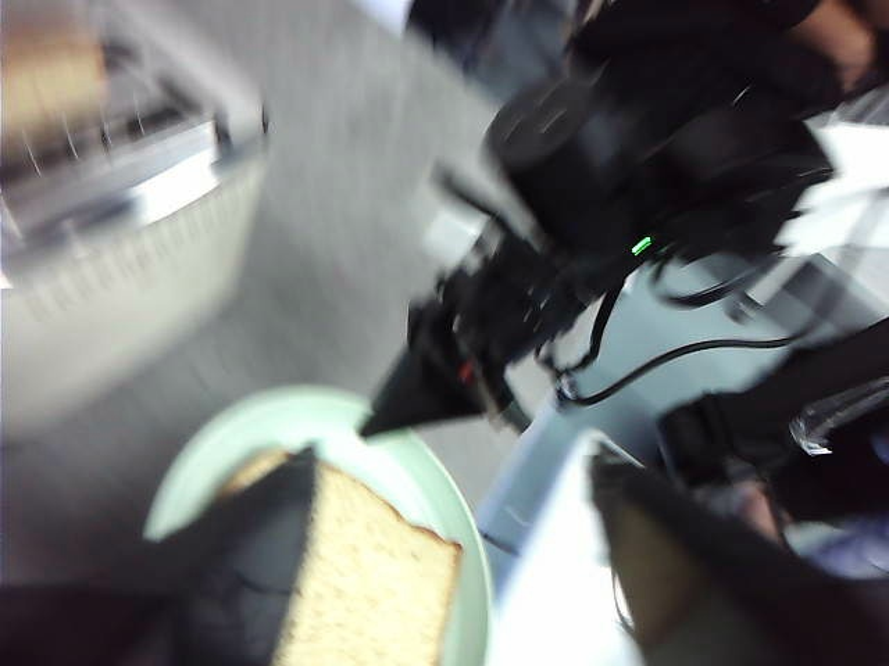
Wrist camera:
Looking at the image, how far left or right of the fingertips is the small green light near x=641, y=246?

right: 8.4 centimeters

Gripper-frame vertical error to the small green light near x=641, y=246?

up: 0.9 centimeters

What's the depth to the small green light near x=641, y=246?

around 28.4 centimeters

